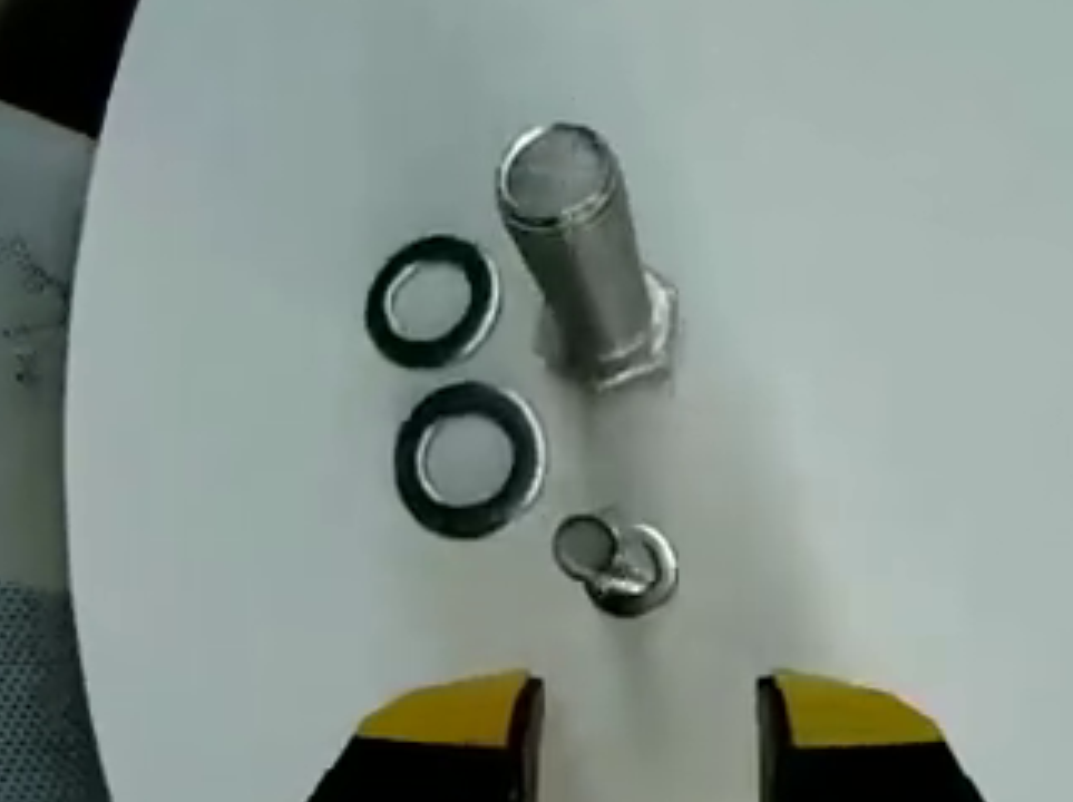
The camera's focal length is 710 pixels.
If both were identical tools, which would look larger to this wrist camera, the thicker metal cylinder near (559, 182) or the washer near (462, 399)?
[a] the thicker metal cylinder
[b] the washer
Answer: [a]
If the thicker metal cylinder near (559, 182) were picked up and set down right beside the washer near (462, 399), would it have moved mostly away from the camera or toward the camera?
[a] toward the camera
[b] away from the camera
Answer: [b]
